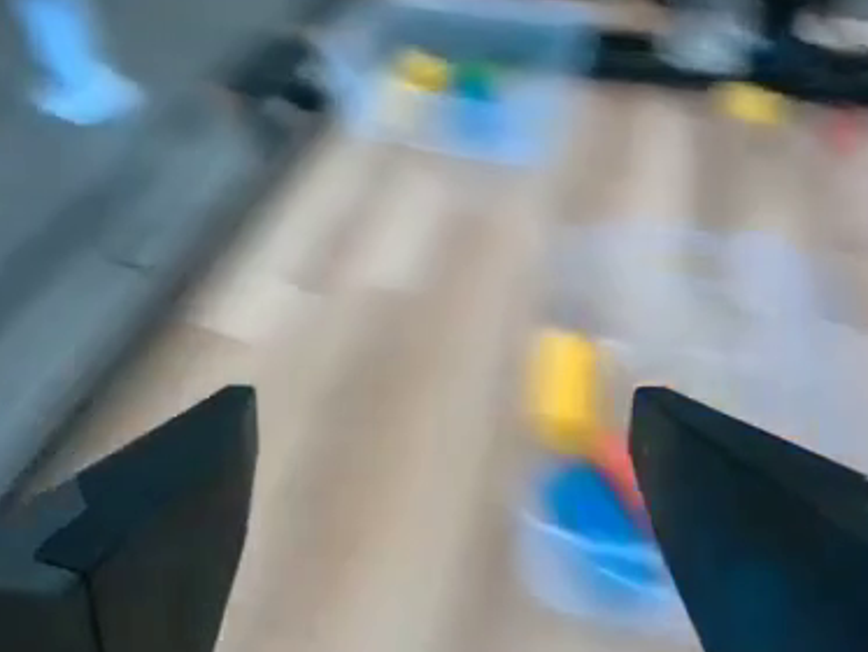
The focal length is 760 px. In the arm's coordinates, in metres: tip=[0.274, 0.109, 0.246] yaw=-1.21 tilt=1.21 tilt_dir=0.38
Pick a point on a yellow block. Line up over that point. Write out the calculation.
Yellow block: at (566, 394)
Going straight down, the gripper lands: below the picture
Gap right in the picture ≈ 0.074 m
Gap up in the picture ≈ 0.189 m
Picture right, in the arm's axes = (cos(yaw), sin(yaw)) = (cos(-1.21), sin(-1.21)) = (0.353, -0.936)
Picture up, in the arm's axes = (-sin(yaw), cos(yaw)) = (0.936, 0.353)
Move = gap right × picture right + gap up × picture up = 0.074 × (0.353, -0.936) + 0.189 × (0.936, 0.353) = (0.203, -0.003) m
New position = tip + move = (0.274, 0.109) + (0.203, -0.003) = (0.477, 0.106) m
Length of the move = √(0.203² + (-0.003)²) = 0.203 m
Lined up to begin with (within 0.02 m)? 0.203 ≥ 0.02, so no
